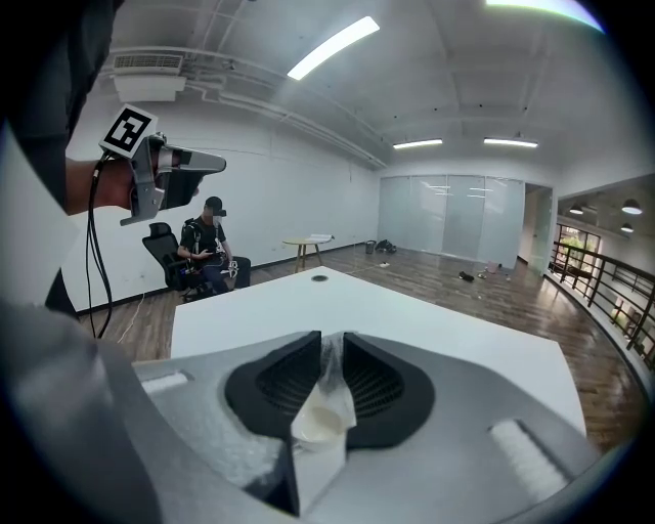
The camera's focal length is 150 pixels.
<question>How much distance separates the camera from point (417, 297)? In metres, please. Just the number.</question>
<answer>1.746</answer>
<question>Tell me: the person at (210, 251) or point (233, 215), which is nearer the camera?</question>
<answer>person at (210, 251)</answer>
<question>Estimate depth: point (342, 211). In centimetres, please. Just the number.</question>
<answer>380.9</answer>
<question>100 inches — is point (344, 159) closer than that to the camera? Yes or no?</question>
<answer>No</answer>
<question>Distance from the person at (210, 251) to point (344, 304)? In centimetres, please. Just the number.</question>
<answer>161.1</answer>
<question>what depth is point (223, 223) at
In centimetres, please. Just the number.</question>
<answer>200.0</answer>
